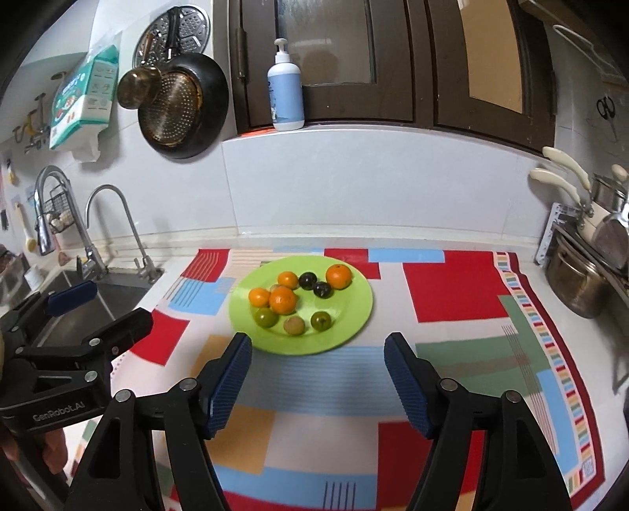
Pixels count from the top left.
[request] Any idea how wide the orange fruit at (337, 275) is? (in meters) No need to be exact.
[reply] 0.04
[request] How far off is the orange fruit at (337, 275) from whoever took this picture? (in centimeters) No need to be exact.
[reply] 37
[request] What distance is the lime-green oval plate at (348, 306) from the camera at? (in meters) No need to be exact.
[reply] 0.35
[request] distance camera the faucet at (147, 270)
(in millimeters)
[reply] 460
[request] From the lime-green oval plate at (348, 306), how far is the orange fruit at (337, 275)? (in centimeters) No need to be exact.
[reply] 5
